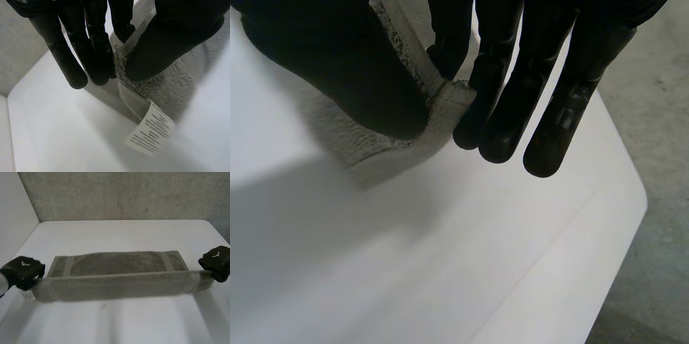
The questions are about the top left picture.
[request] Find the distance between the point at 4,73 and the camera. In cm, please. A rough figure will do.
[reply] The z-distance from the camera to the point at 4,73 is 60 centimetres.
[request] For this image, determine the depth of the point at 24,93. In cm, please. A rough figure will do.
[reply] The depth of the point at 24,93 is 54 centimetres.
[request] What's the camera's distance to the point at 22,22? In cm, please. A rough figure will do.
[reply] The camera's distance to the point at 22,22 comes out to 57 centimetres.
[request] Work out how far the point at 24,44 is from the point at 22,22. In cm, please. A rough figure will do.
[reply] The straight-line distance between the point at 24,44 and the point at 22,22 is 9 centimetres.
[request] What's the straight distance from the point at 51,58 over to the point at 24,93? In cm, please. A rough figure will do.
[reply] The point at 51,58 and the point at 24,93 sit about 17 centimetres from each other.
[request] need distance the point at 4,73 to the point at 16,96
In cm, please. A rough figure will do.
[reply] A straight line from the point at 4,73 to the point at 16,96 would be 12 centimetres long.
